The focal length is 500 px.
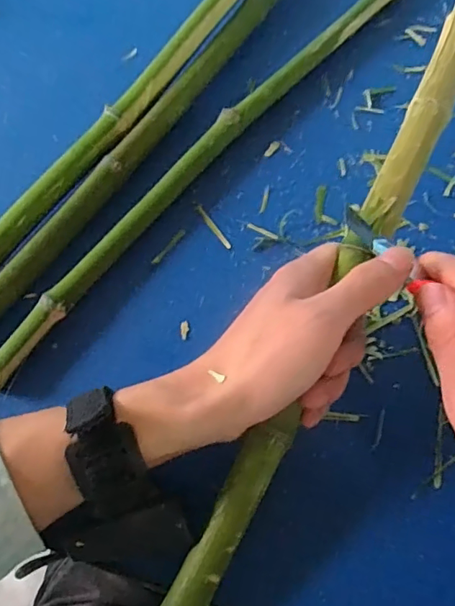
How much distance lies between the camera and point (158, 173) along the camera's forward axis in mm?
367

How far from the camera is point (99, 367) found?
326 mm

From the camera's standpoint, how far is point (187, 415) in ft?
0.780

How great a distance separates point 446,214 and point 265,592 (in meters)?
0.287

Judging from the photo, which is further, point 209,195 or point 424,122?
point 209,195

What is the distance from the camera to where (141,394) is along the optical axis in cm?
24.3

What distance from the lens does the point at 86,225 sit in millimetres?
356

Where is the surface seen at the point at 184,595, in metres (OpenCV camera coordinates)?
(-0.024, 0.162, 0.253)

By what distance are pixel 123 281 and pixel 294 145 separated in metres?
0.168

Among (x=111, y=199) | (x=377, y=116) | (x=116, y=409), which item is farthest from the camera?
(x=377, y=116)

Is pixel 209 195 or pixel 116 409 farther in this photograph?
pixel 209 195

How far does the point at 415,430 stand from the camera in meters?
0.323

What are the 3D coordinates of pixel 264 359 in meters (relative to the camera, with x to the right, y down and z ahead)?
(0.017, 0.029, 0.244)

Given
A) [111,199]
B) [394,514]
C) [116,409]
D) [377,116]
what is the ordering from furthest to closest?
1. [377,116]
2. [111,199]
3. [394,514]
4. [116,409]

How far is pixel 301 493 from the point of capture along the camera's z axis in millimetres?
305

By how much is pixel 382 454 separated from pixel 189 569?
143 mm

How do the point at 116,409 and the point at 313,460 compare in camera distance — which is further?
the point at 313,460

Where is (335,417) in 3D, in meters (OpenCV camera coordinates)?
(0.069, 0.076, 0.322)

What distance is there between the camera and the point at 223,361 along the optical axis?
0.254 meters

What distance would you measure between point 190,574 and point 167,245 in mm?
219

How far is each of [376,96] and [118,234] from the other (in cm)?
22.9

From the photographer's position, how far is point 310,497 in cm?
30.5

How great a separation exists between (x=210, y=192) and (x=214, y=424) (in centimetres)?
19.3
